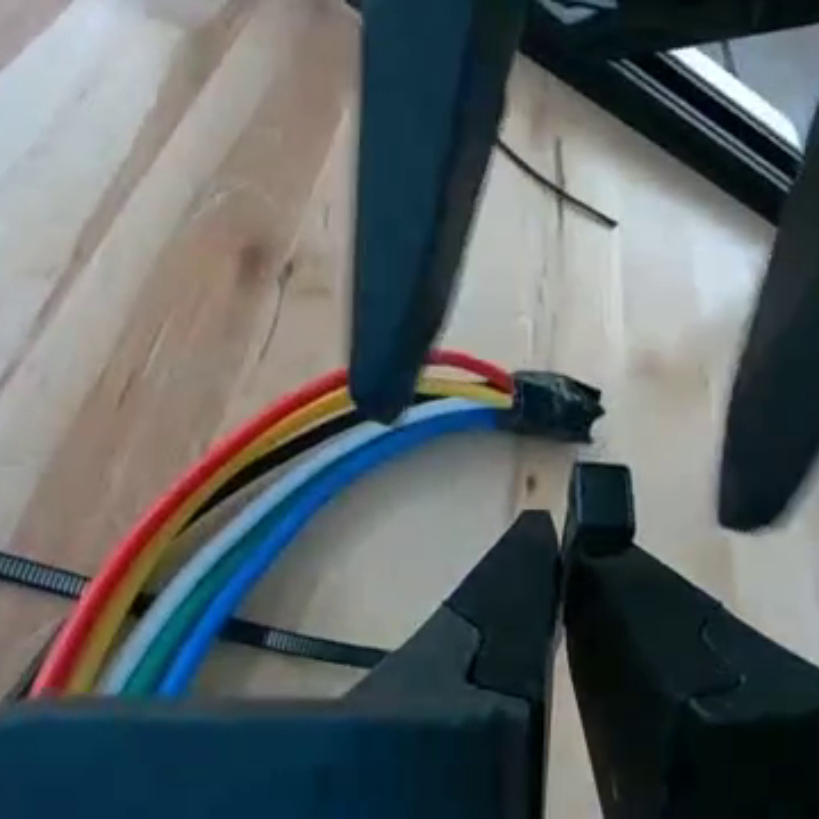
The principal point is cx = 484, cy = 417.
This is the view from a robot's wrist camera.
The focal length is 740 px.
How is the black connector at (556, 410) positioned relative to the camera? Give its x, y, z in centimeters, where the axes are x right, y down, z forward.
(2.4, -0.2, 23.6)
